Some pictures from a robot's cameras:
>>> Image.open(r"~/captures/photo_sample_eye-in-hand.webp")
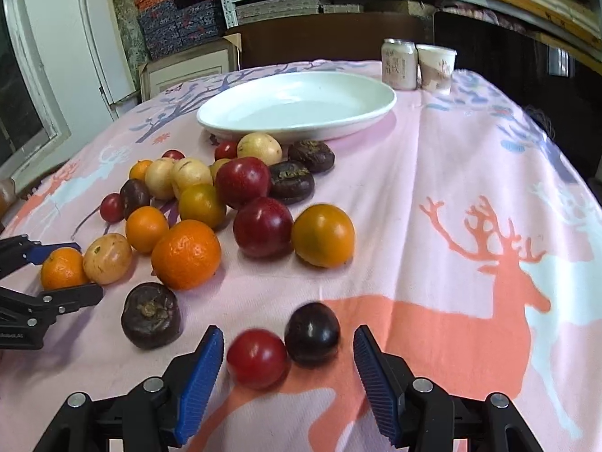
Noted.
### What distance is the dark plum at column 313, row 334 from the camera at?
117 mm.

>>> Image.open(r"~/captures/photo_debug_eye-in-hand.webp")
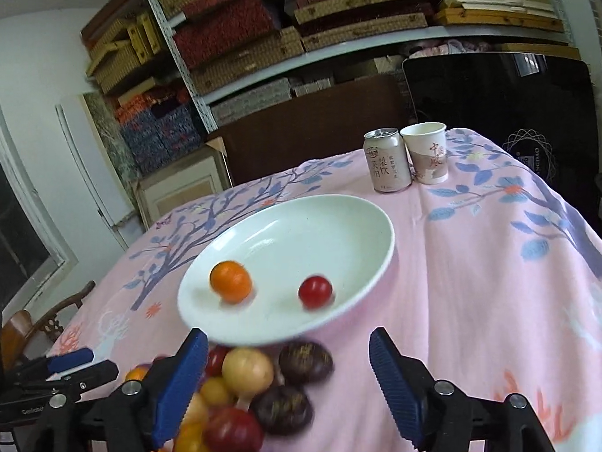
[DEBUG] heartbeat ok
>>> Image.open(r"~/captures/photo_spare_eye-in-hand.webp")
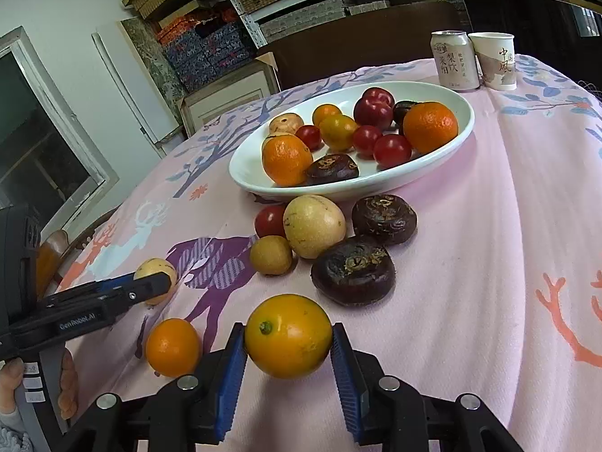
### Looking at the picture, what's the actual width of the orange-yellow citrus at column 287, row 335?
35 mm.

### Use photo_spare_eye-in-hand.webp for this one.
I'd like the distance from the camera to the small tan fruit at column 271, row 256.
182 mm.

